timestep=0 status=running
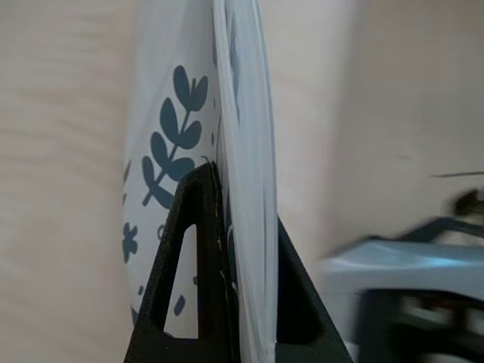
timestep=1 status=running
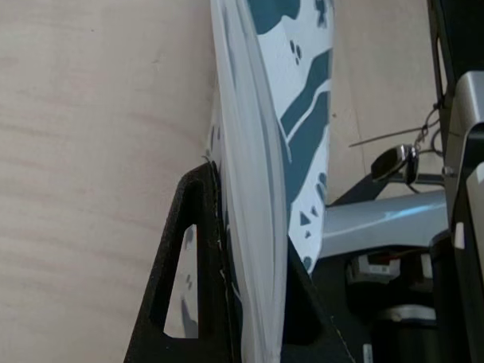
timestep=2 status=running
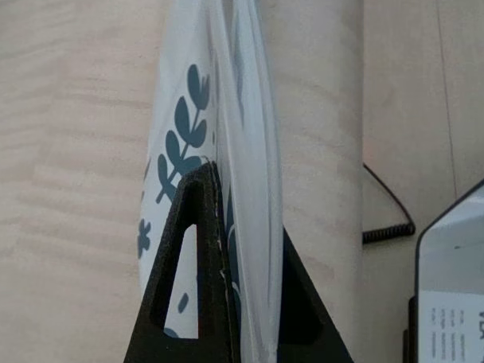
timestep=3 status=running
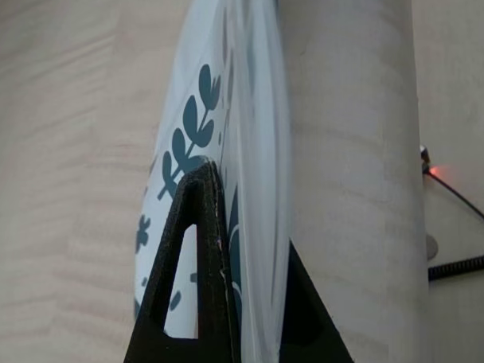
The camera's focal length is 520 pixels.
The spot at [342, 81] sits 20.3cm from the camera.
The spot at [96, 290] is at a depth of 20.2cm.
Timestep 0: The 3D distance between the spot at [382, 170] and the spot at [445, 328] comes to 41.9cm.
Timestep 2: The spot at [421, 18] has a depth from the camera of 109.5cm.
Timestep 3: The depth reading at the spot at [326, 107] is 19.8cm.
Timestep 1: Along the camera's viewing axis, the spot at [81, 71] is 25.4cm out.
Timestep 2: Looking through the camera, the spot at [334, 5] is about 23.2cm away.
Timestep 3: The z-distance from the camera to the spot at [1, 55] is 31.0cm.
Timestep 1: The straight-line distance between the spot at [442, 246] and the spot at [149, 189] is 35.6cm.
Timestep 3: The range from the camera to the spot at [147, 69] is 24.6cm.
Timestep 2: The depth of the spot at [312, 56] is 21.7cm.
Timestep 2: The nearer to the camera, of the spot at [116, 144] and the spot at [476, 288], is the spot at [116, 144].
